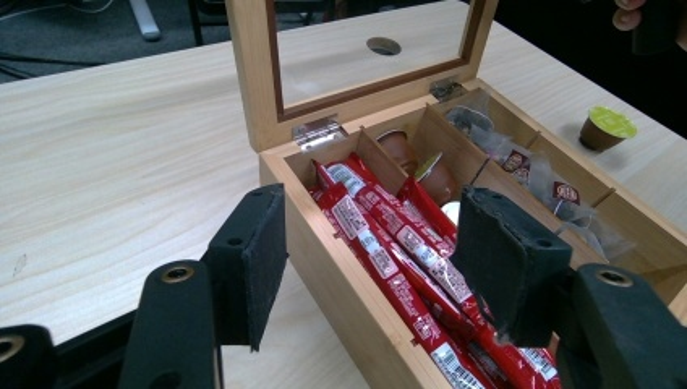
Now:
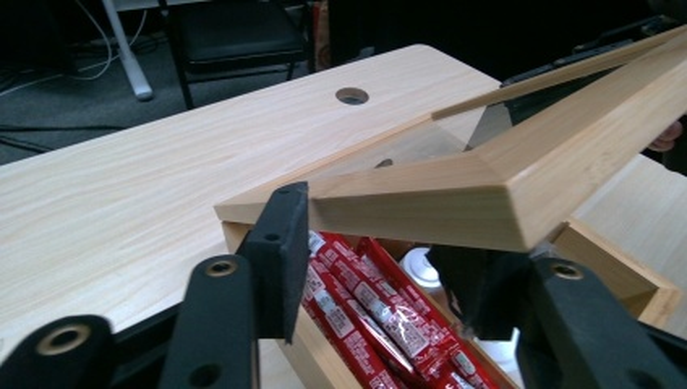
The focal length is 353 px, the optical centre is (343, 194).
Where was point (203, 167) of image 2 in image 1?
[228, 103]
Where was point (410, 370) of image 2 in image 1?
[458, 314]
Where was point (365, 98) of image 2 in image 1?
[397, 49]
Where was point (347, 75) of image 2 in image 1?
[376, 24]
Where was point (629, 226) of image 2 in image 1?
[660, 203]
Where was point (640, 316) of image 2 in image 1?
[686, 286]
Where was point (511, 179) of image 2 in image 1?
moved
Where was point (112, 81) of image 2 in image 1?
[118, 17]
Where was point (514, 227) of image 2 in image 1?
moved
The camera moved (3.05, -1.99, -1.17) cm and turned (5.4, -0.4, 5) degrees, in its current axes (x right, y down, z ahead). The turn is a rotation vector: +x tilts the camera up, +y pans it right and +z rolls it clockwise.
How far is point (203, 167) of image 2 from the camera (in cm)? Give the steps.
Match in image 1: (228, 103)
Lens distortion: small
With the camera's turn undone = (228, 103) rotated by (-5.4, 0.4, -5) degrees = (227, 148)
Shift in x = 227 - 203 = 24 px
Pixels from centre = 227 - 343 = -116 px
Depth = (focal length · move right - pixels from centre · move ahead) / shift = (353 · 3.05 - (-116) · (-1.17)) / 24 = (1076.65 - 135.72) / 24 = 940.93 / 24 = 39.2 cm
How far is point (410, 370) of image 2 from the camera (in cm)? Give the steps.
Match in image 1: (458, 314)
Lens distortion: small
With the camera's turn undone = (458, 314) rotated by (-5.4, 0.4, -5) degrees = (477, 342)
Shift in x = 477 - 410 = 67 px
Pixels from centre = 477 - 343 = 134 px
Depth = (focal length · move right - pixels from centre · move ahead) / shift = (353 · 3.05 - 134 · (-1.17)) / 67 = (1076.65 - (-156.78)) / 67 = 1233.43 / 67 = 18.4 cm
